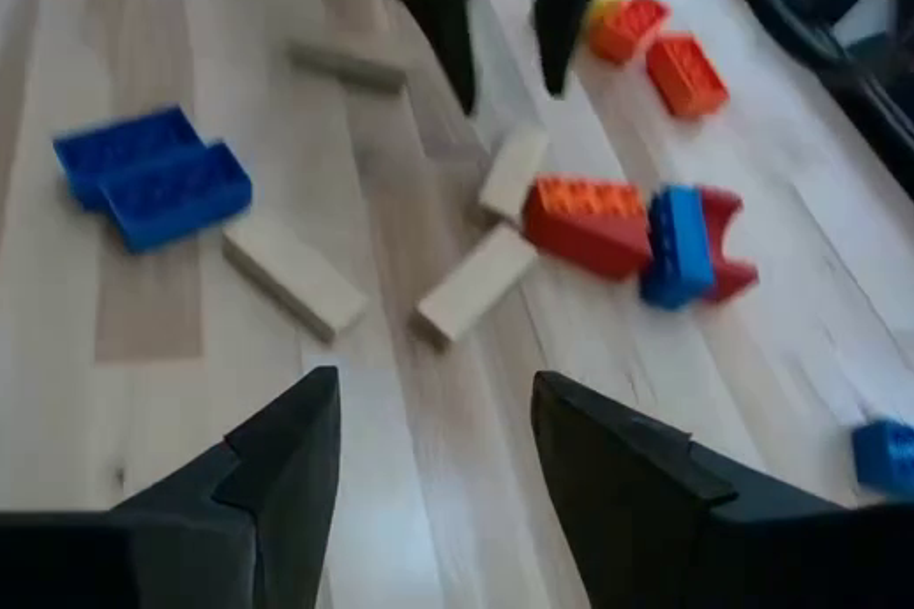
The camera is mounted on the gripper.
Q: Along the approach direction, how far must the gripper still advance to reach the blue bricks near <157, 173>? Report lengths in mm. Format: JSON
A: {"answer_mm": 184}
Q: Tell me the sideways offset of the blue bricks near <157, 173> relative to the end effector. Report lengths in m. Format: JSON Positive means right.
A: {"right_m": -0.123}
